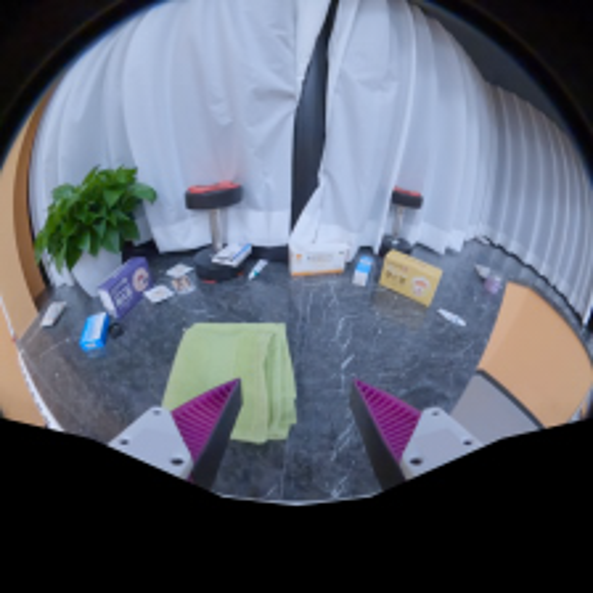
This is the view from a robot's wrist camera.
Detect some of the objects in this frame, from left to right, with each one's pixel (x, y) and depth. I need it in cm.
purple box: [131, 281]; 51.1 cm
white packet: [157, 295]; 56.7 cm
white packet: [178, 271]; 68.0 cm
white packet: [181, 284]; 62.0 cm
green towel: [207, 356]; 35.1 cm
red and black stool: [218, 197]; 51.9 cm
white cardboard box: [324, 258]; 68.1 cm
yellow box: [401, 271]; 60.6 cm
red and black stool: [403, 199]; 69.6 cm

